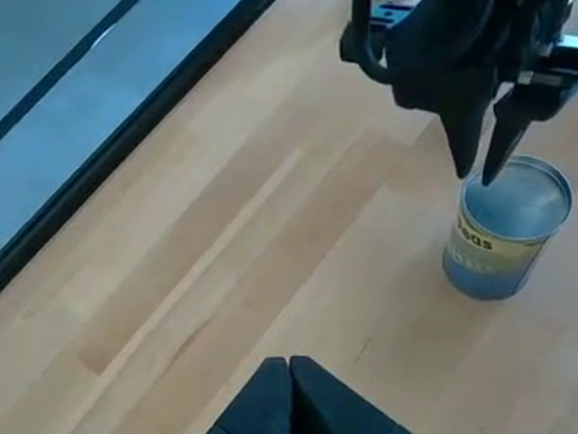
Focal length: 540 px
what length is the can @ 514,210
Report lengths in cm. Somewhere around 10.9 cm.
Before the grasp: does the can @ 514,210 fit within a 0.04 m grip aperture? No
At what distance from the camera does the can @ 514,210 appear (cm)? Roughly 35.7 cm.
